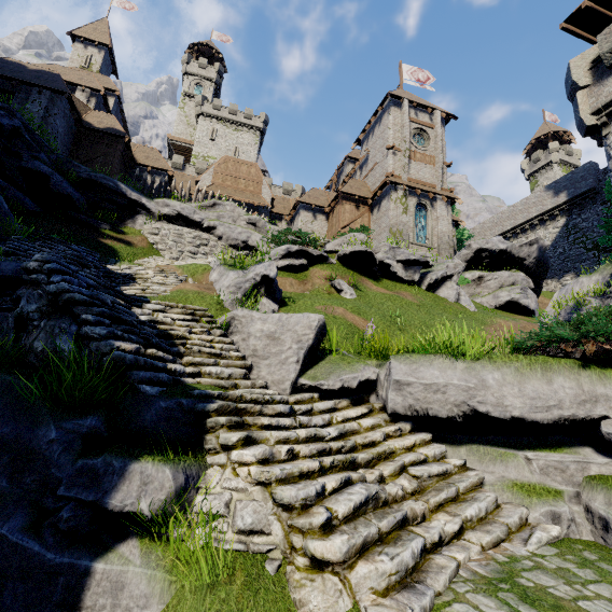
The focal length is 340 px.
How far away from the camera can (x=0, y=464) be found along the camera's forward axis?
360 centimetres

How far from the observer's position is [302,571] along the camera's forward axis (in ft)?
10.9

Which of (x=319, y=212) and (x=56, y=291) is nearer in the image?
(x=56, y=291)

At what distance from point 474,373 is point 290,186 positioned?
46.6 metres

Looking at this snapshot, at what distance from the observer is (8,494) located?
4278 millimetres

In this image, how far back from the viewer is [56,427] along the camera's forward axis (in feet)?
12.3

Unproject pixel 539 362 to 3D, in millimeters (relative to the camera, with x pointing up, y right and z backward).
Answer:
(-947, 3953, -5961)

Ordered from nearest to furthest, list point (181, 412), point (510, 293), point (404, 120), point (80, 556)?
1. point (80, 556)
2. point (181, 412)
3. point (510, 293)
4. point (404, 120)

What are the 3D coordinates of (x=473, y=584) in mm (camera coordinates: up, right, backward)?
(-2717, 1635, -3489)

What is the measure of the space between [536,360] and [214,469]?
5.44 metres

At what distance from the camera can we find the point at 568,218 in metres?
30.9

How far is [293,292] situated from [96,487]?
9.85 meters

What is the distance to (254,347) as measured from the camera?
304 inches

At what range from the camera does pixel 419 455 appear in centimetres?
571

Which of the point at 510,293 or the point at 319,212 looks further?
the point at 319,212

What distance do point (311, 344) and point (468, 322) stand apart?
9.89m

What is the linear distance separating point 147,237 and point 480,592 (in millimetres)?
19661

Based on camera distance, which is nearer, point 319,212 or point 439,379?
point 439,379

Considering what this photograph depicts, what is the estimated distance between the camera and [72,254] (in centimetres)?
1025

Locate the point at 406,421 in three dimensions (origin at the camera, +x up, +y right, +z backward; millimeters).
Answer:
(-2163, 1888, -6586)

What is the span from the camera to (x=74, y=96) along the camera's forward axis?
25.5 meters

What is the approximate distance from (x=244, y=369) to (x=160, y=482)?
12.1 ft

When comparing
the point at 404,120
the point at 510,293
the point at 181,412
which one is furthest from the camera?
the point at 404,120
